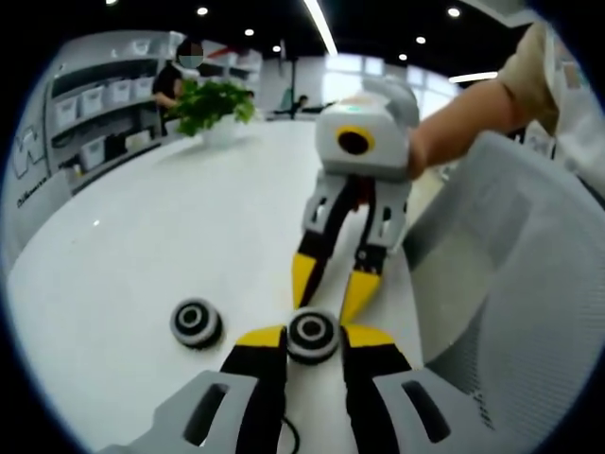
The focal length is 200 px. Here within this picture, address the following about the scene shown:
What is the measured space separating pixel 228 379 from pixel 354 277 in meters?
0.111

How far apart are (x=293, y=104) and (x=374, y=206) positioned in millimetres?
2063

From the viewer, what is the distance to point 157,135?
1.858 meters

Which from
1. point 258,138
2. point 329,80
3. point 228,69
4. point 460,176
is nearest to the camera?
point 460,176

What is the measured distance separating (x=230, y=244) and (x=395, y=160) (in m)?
0.197

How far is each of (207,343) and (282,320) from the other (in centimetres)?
6.5

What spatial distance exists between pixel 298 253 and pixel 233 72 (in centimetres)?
421.0

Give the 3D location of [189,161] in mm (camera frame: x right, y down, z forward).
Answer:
(-393, -232, 543)

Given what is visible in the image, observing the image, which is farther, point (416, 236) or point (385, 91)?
point (416, 236)

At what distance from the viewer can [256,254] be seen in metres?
0.217

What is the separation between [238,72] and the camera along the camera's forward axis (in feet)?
9.321

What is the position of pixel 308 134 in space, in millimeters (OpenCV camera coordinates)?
(-7, -475, 901)

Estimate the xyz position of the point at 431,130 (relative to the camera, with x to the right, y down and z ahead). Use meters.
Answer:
(0.158, -0.133, 0.203)

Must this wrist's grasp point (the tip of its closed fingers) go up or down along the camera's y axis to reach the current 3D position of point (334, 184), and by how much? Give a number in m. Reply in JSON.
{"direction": "up", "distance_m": 0.102}

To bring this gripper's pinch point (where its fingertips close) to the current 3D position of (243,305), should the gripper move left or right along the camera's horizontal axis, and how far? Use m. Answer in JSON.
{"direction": "left", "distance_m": 0.063}

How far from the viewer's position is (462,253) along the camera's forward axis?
0.591 feet

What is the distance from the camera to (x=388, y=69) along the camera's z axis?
134.07 inches

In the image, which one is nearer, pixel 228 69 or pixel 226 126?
pixel 226 126

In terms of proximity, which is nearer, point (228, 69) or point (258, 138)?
point (258, 138)

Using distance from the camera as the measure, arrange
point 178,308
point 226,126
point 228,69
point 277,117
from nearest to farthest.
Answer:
point 178,308
point 226,126
point 277,117
point 228,69

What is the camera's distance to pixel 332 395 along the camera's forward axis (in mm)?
105

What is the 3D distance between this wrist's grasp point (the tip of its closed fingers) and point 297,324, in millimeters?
23

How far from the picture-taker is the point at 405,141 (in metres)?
0.127

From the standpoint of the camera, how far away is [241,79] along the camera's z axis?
117.92 inches

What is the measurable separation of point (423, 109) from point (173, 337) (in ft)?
18.420

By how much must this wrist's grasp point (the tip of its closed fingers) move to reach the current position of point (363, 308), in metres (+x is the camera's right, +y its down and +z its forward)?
(0.044, 0.010, 0.051)

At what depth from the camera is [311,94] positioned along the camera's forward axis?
4089 mm
